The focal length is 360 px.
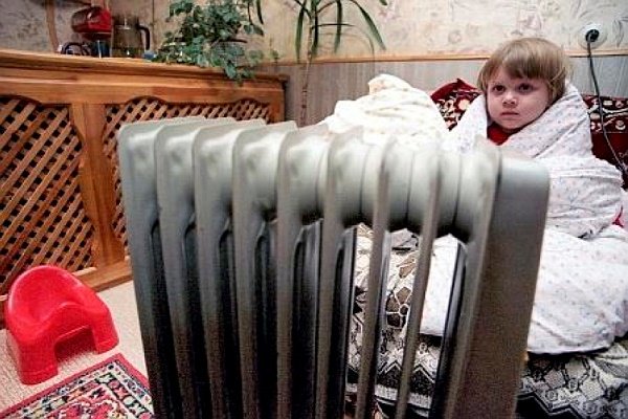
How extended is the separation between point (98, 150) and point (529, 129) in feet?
4.27

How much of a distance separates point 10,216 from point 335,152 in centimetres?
121

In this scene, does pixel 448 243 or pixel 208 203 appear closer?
pixel 208 203

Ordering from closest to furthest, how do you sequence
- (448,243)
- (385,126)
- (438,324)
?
(438,324)
(448,243)
(385,126)

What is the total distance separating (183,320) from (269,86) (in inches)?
54.8

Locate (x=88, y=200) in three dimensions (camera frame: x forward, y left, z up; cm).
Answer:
(124, 78, 3)

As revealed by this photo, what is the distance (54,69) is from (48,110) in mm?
128

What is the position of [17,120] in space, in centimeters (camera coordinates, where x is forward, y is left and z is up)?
(106, 87, 26)

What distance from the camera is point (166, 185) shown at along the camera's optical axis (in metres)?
0.47

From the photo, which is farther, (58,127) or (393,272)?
(58,127)

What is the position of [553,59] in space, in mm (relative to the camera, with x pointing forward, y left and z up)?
(846, -560, 352)

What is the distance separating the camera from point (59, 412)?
0.81m

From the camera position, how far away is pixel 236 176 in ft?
1.41

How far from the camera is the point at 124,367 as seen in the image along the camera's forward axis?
0.95 metres

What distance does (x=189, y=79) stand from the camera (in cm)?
142

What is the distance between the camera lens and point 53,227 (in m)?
1.21

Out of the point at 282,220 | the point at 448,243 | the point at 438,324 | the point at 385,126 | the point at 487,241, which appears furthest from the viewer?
the point at 385,126

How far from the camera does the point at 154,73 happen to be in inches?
51.9

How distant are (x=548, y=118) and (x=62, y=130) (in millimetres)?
1397

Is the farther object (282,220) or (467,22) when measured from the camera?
(467,22)

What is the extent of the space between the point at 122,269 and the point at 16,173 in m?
0.48

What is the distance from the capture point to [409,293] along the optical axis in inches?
26.5

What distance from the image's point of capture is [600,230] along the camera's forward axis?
78 centimetres
